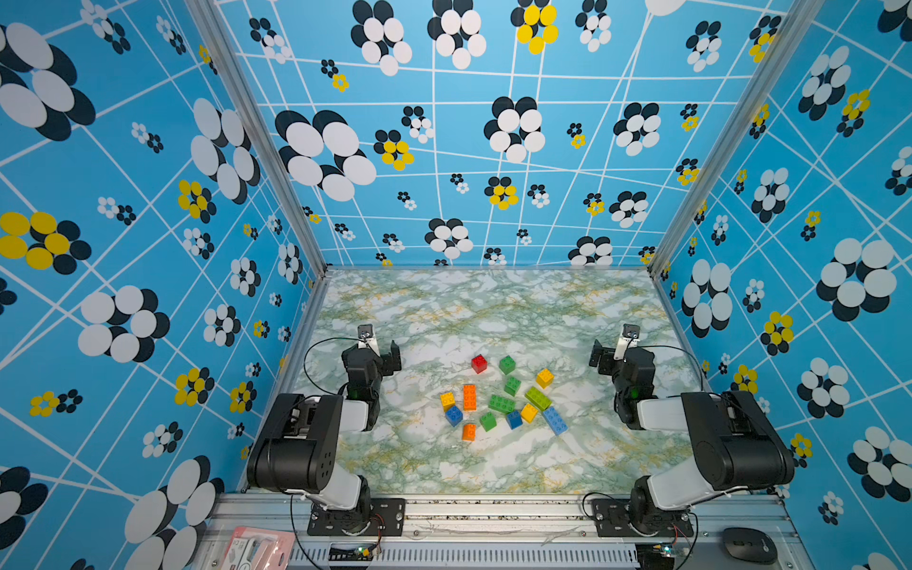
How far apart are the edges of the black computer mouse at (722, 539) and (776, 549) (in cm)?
9.0
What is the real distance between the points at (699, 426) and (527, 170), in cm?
76.1
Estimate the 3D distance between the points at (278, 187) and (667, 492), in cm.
115.5
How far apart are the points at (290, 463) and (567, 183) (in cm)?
95.5
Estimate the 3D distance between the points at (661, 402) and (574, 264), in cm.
70.9
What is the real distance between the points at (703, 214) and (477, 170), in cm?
67.3
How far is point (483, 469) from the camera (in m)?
0.819
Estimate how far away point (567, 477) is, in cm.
80.6
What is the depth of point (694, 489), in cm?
53.6
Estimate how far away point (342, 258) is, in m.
1.244
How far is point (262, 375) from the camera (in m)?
0.943
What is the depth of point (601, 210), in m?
1.092
